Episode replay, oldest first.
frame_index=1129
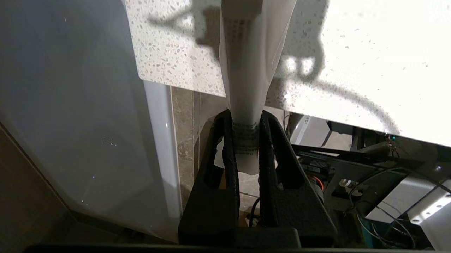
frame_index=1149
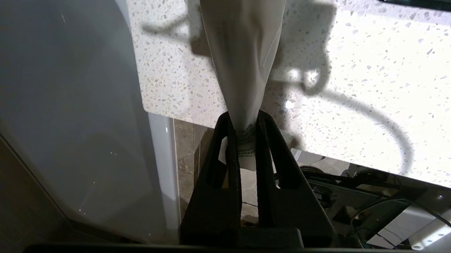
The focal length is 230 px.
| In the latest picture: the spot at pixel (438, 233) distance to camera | 41 cm |
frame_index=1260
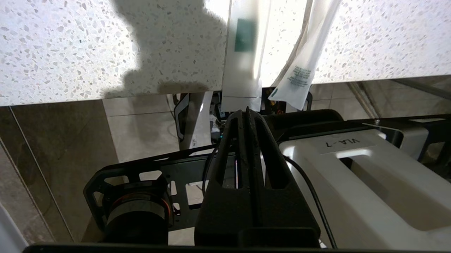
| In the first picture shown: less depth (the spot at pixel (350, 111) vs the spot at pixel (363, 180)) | The spot at pixel (350, 111) |
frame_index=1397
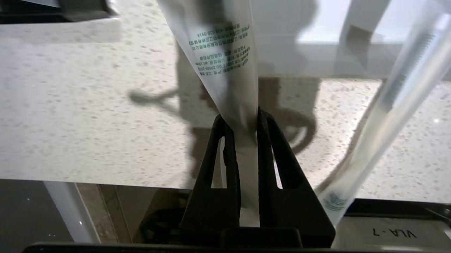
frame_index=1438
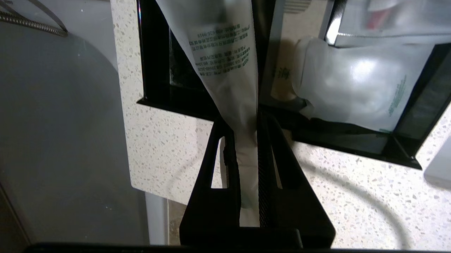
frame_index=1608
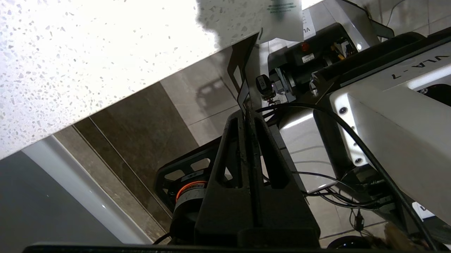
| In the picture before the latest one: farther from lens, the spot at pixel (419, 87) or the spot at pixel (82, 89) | The spot at pixel (82, 89) |
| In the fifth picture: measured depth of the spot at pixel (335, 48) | 16 cm |
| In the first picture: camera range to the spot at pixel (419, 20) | 19 cm |
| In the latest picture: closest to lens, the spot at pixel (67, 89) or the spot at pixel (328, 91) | The spot at pixel (67, 89) |
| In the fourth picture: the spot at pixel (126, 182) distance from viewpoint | 26 cm |
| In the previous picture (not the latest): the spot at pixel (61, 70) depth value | 59 cm |
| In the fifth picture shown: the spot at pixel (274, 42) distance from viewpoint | 18 cm |
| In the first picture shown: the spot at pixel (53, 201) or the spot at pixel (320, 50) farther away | The spot at pixel (53, 201) |
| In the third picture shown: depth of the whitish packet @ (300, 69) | 22 cm |
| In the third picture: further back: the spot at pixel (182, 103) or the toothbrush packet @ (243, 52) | The spot at pixel (182, 103) |
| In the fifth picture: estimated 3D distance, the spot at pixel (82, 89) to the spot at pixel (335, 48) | 63 cm |
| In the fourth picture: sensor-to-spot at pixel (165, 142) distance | 23 cm |
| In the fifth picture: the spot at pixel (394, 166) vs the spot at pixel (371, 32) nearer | The spot at pixel (371, 32) |
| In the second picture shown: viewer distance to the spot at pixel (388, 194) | 39 cm |
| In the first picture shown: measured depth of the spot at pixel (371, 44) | 21 cm |
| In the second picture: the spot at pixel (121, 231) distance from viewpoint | 118 cm |
